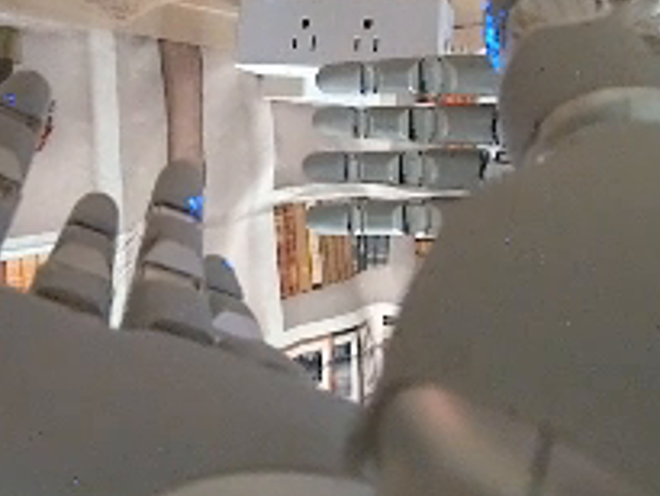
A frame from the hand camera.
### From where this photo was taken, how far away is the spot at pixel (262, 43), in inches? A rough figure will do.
Its depth is about 19 in.

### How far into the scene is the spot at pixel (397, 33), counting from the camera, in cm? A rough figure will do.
It's roughly 45 cm from the lens.

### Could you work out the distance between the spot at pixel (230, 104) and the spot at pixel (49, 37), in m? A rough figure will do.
That's roughly 0.22 m.

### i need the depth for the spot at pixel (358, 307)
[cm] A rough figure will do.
Close to 98 cm.

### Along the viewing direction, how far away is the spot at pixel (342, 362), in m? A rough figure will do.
0.96 m, roughly.

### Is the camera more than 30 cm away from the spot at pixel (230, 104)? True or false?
true

